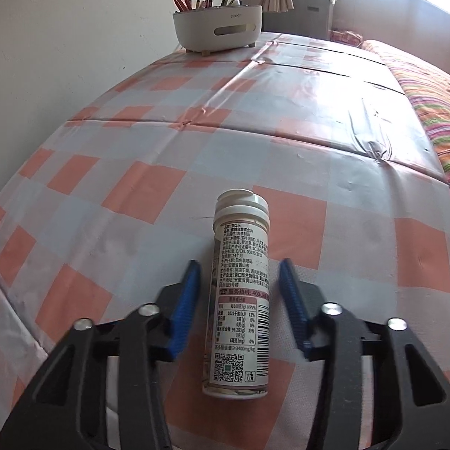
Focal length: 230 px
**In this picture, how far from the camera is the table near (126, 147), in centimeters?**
Estimated at 21 cm.

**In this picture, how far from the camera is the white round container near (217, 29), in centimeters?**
Estimated at 37 cm.

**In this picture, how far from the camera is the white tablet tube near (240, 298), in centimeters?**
Estimated at 9 cm.

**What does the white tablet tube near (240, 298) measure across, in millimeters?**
That'd be about 26 mm.

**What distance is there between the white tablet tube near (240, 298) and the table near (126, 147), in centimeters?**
Around 20 cm.

